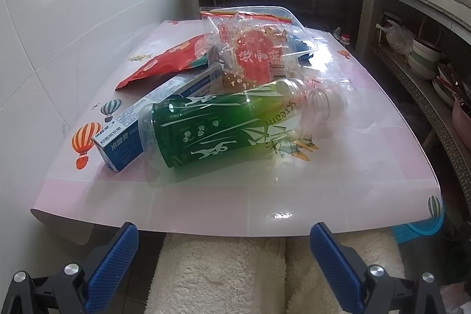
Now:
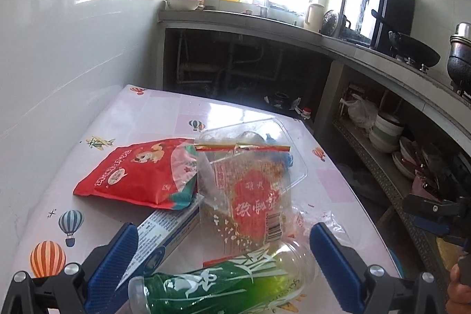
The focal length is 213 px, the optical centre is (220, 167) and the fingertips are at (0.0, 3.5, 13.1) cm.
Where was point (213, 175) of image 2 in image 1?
[218, 33]
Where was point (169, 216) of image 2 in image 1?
[188, 75]
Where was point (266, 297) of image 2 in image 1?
[261, 115]
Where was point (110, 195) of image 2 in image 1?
[143, 76]
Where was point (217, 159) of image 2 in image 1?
[221, 22]
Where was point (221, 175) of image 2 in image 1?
[224, 32]
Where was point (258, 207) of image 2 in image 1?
[259, 56]
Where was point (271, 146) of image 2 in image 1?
[270, 15]
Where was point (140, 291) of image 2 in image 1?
[147, 109]
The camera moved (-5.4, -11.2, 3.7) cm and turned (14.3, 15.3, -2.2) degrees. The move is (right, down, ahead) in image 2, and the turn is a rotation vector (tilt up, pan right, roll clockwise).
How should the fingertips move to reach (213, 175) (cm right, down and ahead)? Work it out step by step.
In image 1: (218, 33)
Lens distortion: too large to triangulate
Depth by eye ≈ 20.8 cm
Right of the camera = (x - centre x) * depth / focal length = (213 - 220) * 20.8 / 213 = -0.7 cm
Down from the camera = (y - centre y) * depth / focal length = (175 - 167) * 20.8 / 213 = 0.8 cm
From the fingertips = (right, down, depth) - fingertips = (-0.7, 0.8, 20.8) - (0.0, 3.5, 13.1) = (-0.7, -2.7, 7.7) cm
Between the fingers? no
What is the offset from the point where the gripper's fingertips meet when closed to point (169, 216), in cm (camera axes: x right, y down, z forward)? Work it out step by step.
In image 1: (188, 75)
Lens distortion: too large to triangulate
Depth by eye ≈ 22.4 cm
Right of the camera ≈ -5.6 cm
Down from the camera ≈ 5.4 cm
From the fingertips = (right, down, depth) - fingertips = (-5.6, 5.4, 22.4) - (0.0, 3.5, 13.1) = (-5.6, 1.9, 9.3) cm
Between the fingers? no
